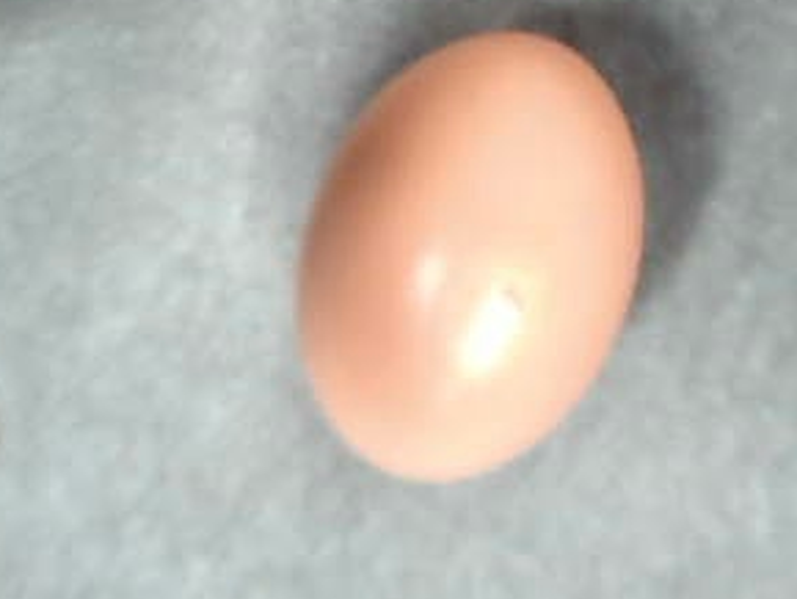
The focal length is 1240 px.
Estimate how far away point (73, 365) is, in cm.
19.6
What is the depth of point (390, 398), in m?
0.156
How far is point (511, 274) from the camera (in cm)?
14.9
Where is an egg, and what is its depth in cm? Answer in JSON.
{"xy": [472, 244], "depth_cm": 14.9}
